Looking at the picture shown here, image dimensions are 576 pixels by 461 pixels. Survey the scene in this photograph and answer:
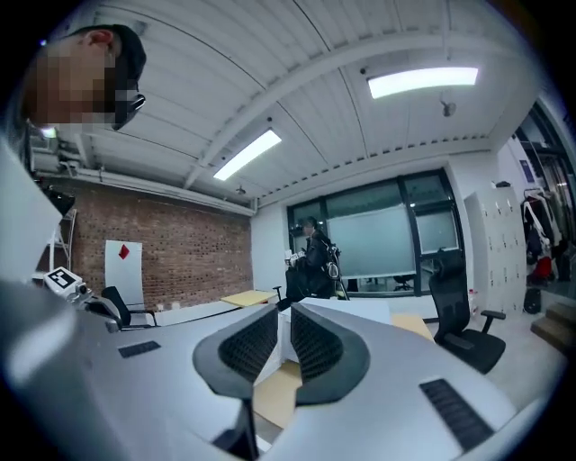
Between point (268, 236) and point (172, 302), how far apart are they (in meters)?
2.64

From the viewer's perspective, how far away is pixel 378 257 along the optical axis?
241.2cm

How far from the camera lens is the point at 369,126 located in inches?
60.67

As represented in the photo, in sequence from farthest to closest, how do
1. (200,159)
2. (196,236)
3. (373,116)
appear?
1. (196,236)
2. (200,159)
3. (373,116)

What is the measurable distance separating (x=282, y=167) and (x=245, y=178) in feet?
2.80

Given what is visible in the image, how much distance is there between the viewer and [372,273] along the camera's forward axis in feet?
8.02

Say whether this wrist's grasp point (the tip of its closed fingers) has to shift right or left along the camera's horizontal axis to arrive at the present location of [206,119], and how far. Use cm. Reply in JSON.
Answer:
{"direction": "left", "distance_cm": 102.3}

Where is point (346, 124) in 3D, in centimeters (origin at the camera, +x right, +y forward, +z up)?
(87.1, 157.2, 153.8)

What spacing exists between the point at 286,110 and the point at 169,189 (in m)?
2.35

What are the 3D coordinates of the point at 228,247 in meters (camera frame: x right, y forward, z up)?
(-1.462, 3.246, -0.398)

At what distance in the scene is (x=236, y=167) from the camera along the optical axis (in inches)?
73.25

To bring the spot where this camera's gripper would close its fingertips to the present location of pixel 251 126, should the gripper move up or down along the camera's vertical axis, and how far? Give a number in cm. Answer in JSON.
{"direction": "up", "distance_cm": 149.6}

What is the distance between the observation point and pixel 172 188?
2025 millimetres

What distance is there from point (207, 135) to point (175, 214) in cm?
171.7

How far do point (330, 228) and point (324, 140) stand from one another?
1.84m

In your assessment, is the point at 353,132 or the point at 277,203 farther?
the point at 277,203

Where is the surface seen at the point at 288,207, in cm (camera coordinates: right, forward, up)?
(5.3, 365.7, 64.7)

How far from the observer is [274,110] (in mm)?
1368

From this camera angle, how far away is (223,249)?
10.288 feet

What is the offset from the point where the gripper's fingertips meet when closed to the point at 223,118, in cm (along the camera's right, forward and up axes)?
(-80.2, 125.6, 150.8)

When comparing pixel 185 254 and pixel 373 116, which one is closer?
pixel 373 116

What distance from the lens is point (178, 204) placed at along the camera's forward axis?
7.860 ft

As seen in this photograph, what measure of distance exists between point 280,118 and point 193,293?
11.383 feet

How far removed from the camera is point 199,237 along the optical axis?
8.843 ft

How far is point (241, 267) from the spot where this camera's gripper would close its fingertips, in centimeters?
366.6

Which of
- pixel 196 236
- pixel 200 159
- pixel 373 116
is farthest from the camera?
pixel 196 236

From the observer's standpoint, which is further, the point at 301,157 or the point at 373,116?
the point at 301,157
